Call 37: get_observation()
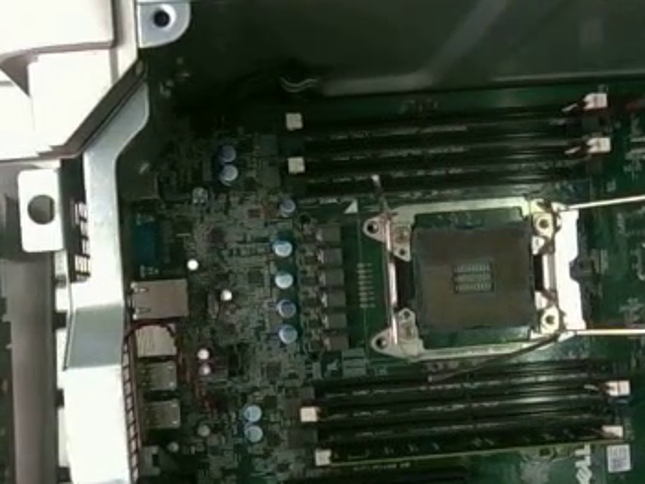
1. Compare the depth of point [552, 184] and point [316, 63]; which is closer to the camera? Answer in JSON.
{"answer": "point [316, 63]"}
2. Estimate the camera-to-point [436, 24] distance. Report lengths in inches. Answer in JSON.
{"answer_in": 10.5}
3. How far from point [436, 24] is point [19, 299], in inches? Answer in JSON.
{"answer_in": 9.2}
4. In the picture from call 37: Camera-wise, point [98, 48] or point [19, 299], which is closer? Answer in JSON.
{"answer": "point [98, 48]"}
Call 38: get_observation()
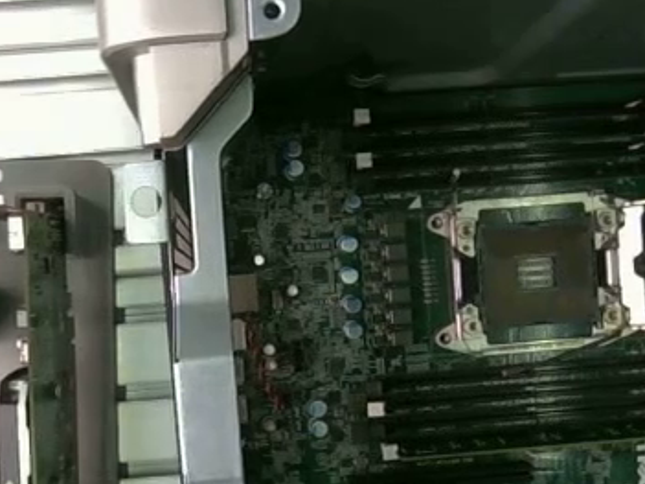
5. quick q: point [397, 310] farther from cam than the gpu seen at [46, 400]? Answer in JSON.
{"answer": true}
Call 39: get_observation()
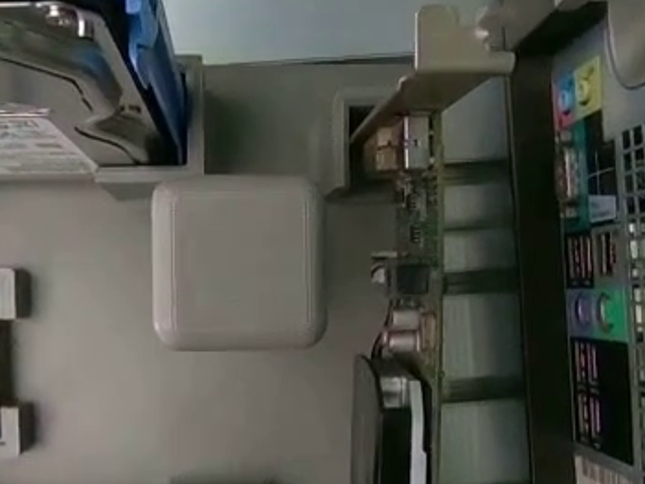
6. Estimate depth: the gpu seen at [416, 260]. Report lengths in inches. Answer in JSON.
{"answer_in": 7.7}
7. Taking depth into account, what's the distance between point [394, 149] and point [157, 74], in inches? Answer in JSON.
{"answer_in": 2.7}
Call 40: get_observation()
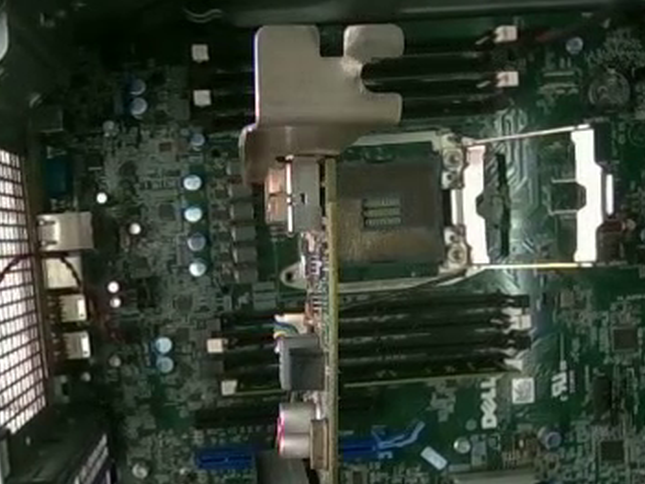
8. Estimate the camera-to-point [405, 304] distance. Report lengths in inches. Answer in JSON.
{"answer_in": 14.4}
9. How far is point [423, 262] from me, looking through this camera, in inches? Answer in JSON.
{"answer_in": 14.4}
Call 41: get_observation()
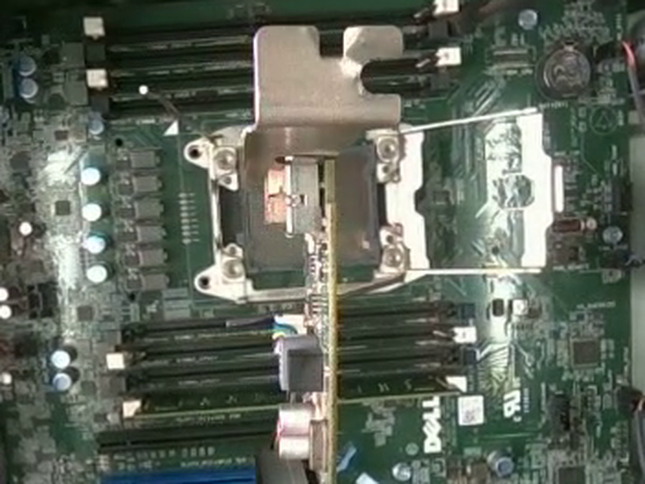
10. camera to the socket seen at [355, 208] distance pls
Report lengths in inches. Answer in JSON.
{"answer_in": 12.6}
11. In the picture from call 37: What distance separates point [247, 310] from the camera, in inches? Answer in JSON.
{"answer_in": 13.7}
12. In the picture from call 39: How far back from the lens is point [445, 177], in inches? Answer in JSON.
{"answer_in": 10.7}
